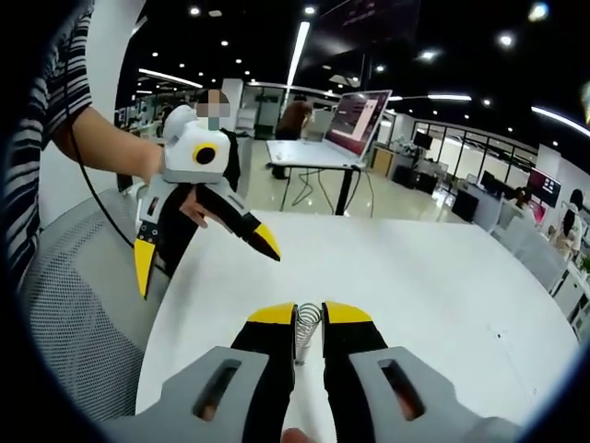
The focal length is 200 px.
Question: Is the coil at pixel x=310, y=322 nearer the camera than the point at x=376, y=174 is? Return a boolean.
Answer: True

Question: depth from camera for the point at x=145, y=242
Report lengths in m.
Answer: The depth is 0.133m.

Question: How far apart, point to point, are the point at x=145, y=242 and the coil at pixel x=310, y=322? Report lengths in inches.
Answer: About 6.1in.

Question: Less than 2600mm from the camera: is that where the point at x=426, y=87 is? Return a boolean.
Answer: False

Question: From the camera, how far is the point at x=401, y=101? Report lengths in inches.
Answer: 181.9in from the camera.

